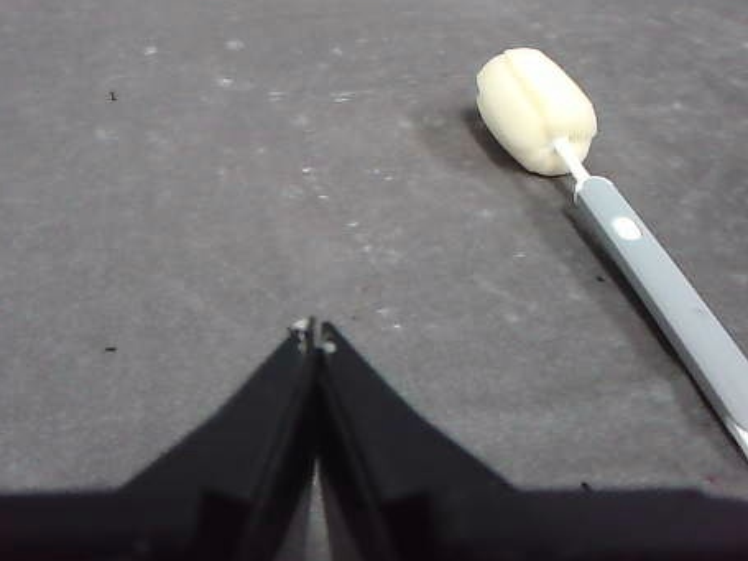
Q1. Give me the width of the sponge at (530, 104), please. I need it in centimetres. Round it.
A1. Approx. 5 centimetres.

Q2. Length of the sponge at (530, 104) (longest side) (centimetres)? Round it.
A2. Approx. 8 centimetres.

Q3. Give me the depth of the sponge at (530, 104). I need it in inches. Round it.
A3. Approx. 16 inches.

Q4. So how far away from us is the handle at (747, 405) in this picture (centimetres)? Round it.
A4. Approx. 26 centimetres.

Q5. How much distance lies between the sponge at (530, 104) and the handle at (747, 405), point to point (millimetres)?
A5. Approx. 196 millimetres.

